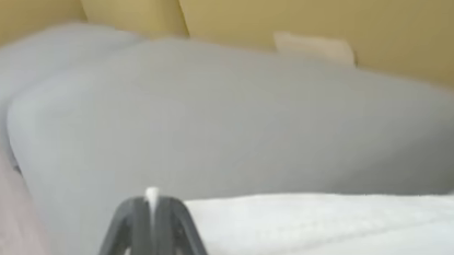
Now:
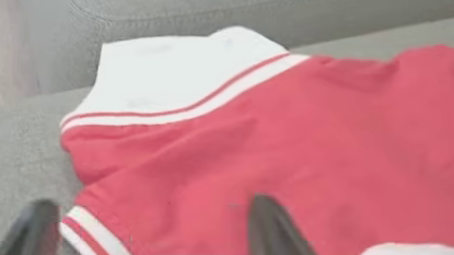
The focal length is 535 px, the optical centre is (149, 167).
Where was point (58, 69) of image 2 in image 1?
out of view
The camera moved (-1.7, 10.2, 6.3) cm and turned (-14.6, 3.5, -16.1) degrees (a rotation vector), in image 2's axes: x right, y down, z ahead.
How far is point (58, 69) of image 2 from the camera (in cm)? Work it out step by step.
Match in image 1: out of view, so can't triangulate
Depth ≈ 56.8 cm
